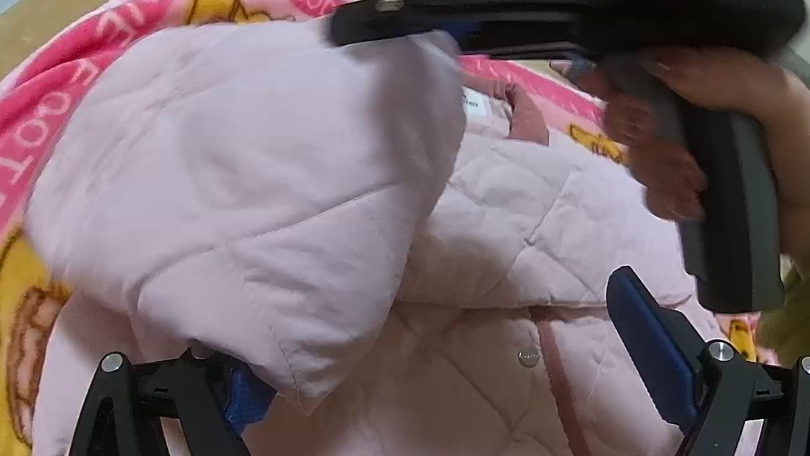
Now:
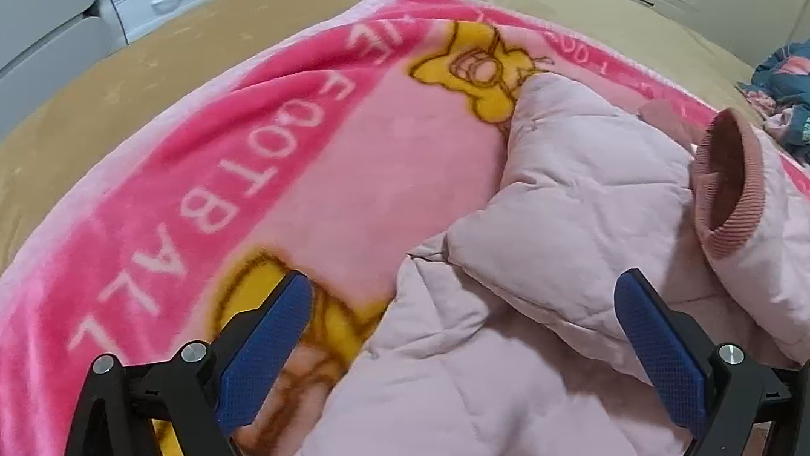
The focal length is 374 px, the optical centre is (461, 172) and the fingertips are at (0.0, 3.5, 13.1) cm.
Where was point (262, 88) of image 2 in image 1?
[27, 86]
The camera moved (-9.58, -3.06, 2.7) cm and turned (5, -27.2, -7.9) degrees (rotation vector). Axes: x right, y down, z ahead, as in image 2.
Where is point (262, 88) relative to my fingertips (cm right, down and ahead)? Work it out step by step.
In image 1: (27, 86)
Lens distortion: too large to triangulate
Estimated depth ≈ 28.3 cm
Right of the camera ≈ -17.1 cm
Down from the camera ≈ -7.2 cm
Offset = (right, down, depth) − fingertips = (-17.1, -7.2, 28.3) − (0.0, 3.5, 13.1) = (-17.1, -10.7, 15.2) cm
Is that point where the fingertips would close? no
